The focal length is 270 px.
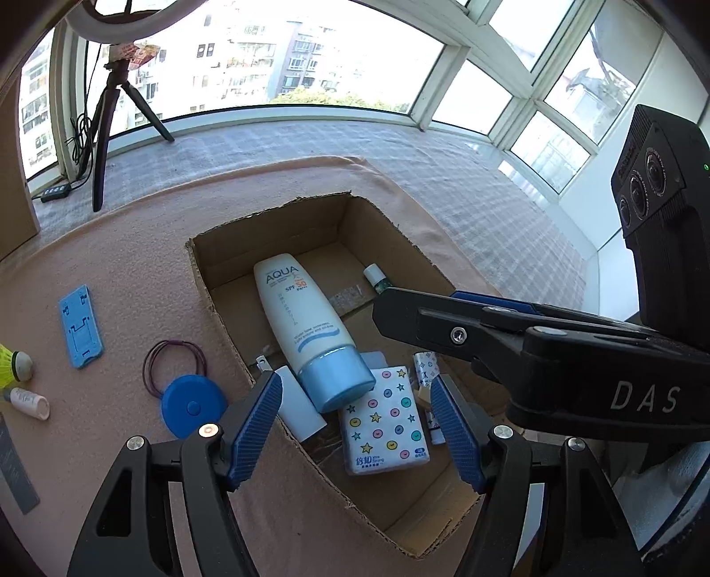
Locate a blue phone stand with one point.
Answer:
(80, 326)

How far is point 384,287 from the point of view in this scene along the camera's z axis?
0.842 ft

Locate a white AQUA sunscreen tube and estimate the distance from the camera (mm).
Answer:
(306,329), 180 mm

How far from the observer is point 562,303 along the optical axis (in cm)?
43.9

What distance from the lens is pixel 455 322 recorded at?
7.8 cm

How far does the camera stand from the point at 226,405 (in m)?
0.167

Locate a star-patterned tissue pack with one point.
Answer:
(386, 422)

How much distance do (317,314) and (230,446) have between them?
0.422 feet

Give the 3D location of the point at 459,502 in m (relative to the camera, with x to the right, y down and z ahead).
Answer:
(0.069, 0.134, 0.138)

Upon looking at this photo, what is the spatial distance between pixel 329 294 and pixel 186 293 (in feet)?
0.436

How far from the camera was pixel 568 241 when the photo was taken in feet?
2.355

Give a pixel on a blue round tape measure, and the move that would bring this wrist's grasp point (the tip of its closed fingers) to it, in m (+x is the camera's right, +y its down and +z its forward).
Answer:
[191,404], offset (-0.112, 0.034, 0.022)

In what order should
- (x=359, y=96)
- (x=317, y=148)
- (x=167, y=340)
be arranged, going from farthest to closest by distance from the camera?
(x=359, y=96) → (x=317, y=148) → (x=167, y=340)

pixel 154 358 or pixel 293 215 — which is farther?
pixel 293 215

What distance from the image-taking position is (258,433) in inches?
3.28

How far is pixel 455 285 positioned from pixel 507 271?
0.505 ft

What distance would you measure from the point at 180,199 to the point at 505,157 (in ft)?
4.502

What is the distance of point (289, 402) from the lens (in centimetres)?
15.6

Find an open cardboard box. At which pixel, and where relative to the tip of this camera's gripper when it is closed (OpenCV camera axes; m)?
(209,275), offset (-0.122, -0.057, 0.072)

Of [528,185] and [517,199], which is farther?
[528,185]

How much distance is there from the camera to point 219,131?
375 mm

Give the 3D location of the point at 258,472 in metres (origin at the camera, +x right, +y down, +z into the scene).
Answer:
(-0.068, 0.118, 0.155)

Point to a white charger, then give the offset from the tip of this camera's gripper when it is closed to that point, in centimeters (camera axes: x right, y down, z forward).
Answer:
[297, 404], offset (-3.6, 2.7, 2.6)
